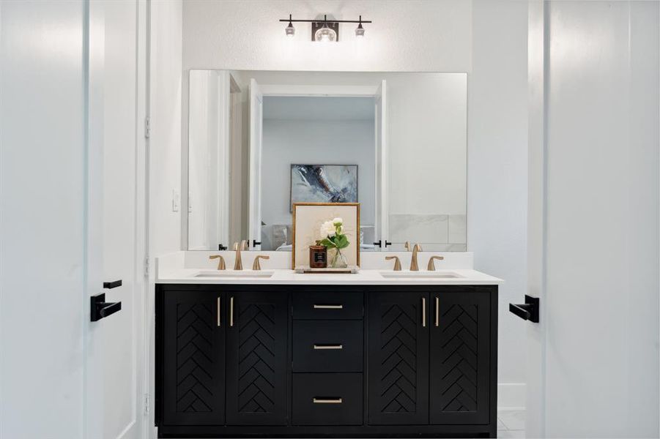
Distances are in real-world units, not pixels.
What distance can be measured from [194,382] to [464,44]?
2497 mm

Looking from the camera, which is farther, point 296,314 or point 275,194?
point 275,194

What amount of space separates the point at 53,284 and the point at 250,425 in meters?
1.61

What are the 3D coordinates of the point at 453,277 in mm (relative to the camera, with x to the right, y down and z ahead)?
(705, 334, 2553)

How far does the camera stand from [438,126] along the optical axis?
2768 millimetres

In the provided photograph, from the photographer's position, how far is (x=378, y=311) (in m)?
2.28

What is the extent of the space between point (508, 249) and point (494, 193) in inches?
14.4

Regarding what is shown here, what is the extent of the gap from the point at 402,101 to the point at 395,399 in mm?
1732

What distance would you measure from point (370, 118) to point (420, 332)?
1323mm

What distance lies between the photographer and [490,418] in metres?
2.28

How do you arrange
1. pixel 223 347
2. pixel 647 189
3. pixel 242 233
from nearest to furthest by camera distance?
pixel 647 189 < pixel 223 347 < pixel 242 233

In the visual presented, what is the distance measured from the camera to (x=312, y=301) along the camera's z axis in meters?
2.27

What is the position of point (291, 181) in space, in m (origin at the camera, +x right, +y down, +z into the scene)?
(-0.24, -0.24, 2.76)

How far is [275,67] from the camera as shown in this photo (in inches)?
109

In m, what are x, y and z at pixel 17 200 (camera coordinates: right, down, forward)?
(-0.58, -0.04, 0.83)

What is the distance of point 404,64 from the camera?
2773mm

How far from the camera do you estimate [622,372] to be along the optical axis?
2.61ft

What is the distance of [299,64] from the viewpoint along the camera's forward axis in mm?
2768

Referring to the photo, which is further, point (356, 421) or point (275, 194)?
point (275, 194)

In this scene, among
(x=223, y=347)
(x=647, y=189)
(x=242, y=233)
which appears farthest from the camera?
(x=242, y=233)

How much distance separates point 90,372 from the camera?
1058 mm

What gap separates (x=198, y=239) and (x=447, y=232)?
1.53 meters

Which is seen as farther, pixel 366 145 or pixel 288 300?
pixel 366 145
